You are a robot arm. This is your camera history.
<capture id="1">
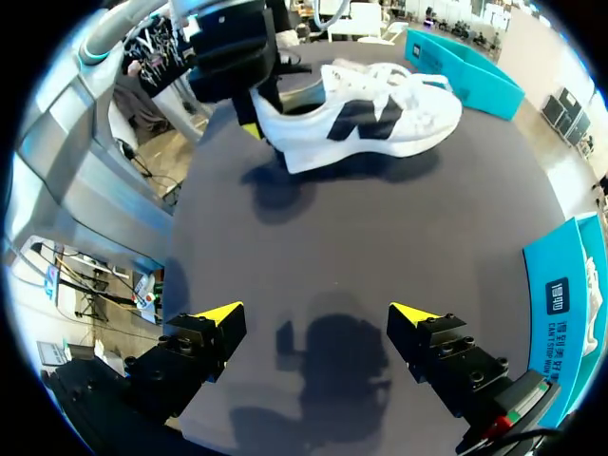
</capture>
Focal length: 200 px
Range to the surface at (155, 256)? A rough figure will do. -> 0.55 meters
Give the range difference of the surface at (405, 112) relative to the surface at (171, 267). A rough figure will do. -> -0.08 meters
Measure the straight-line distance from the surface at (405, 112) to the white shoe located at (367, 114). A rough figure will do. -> 0.05 meters
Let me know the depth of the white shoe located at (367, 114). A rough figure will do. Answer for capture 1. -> 0.20 meters
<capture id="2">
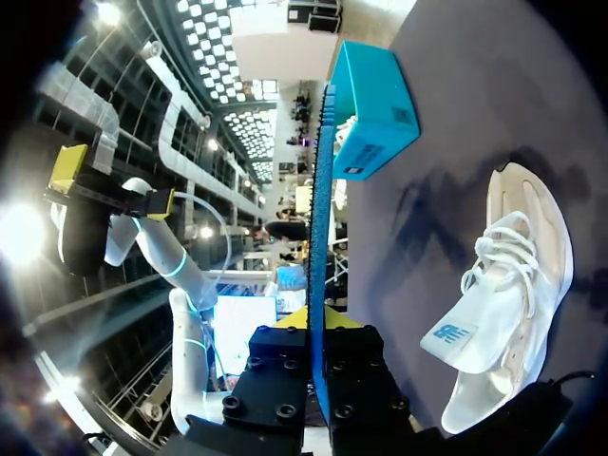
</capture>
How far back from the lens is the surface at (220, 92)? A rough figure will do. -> 5.56 meters
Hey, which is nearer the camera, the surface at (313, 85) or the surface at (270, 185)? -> the surface at (313, 85)
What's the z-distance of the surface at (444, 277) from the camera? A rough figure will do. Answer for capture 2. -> 0.30 meters
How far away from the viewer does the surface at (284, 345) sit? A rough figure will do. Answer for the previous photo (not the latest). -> 0.22 meters
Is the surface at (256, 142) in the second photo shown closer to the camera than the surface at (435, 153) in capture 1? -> no
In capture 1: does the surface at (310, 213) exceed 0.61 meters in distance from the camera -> no
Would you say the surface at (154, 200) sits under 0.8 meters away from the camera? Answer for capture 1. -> yes
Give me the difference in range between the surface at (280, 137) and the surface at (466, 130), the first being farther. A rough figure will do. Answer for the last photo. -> 7.04 meters
